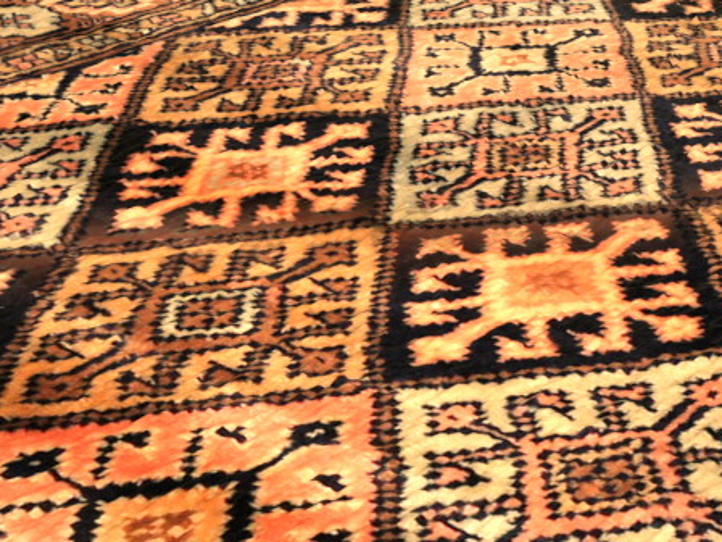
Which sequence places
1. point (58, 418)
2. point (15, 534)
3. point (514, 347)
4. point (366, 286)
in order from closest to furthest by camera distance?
point (15, 534), point (58, 418), point (514, 347), point (366, 286)

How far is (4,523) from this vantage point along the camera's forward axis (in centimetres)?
220

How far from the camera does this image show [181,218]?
126 inches

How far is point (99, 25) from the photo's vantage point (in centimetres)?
440

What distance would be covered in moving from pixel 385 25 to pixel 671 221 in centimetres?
154

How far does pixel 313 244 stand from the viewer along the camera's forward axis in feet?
10.2

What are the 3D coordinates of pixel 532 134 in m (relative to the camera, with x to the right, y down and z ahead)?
(0.44, -0.35, 3.69)

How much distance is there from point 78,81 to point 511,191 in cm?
132

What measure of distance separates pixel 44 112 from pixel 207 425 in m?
1.54

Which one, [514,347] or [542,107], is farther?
[542,107]

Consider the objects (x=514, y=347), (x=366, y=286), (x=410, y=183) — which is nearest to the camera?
(x=514, y=347)

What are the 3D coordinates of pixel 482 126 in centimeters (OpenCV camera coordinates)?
(32, -37, 373)

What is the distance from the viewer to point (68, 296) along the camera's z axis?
2.86 meters

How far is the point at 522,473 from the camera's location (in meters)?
2.33

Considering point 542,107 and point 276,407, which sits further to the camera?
point 542,107

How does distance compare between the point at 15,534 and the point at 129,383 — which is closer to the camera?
the point at 15,534

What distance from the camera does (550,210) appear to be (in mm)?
3268

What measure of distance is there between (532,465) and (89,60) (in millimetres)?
2256

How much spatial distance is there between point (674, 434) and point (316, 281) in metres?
0.84

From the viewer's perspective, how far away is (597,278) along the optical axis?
2.98 m

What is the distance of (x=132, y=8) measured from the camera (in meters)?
4.56

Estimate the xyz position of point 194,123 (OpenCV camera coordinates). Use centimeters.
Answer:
(-42, -37, 371)

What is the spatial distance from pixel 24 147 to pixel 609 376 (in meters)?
1.64
